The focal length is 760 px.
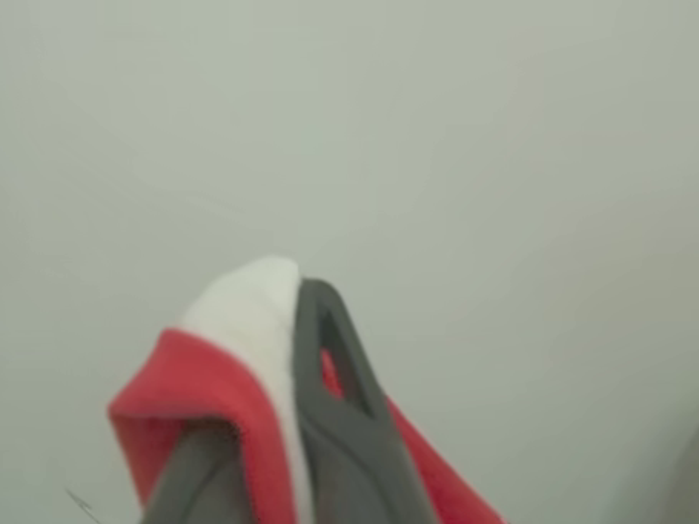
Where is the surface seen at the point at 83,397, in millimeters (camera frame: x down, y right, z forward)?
(122, -240, 662)

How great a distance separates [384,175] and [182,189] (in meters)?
0.154

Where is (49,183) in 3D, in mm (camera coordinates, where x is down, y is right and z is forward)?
(-64, -241, 588)

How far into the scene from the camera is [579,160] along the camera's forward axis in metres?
0.529

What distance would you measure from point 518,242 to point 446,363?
11.1 cm

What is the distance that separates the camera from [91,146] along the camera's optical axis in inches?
22.48

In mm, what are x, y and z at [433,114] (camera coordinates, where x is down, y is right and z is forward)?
(-100, 55, 531)

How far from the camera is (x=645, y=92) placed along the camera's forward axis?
1.667 feet

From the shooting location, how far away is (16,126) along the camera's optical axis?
1.878 feet

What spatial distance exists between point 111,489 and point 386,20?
48.8 cm

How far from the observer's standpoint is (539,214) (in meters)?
0.548

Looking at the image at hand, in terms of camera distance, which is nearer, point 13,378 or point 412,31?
point 412,31

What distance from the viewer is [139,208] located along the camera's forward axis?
1.920 feet

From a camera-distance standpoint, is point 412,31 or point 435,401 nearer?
point 412,31

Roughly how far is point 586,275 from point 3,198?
0.453 meters

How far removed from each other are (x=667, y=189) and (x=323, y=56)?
0.243 m

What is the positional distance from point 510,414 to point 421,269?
13.9 cm

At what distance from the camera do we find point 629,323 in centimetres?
57.0

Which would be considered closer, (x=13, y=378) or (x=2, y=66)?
(x=2, y=66)

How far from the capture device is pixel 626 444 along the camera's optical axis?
1.995ft

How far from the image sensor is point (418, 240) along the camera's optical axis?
1.858ft
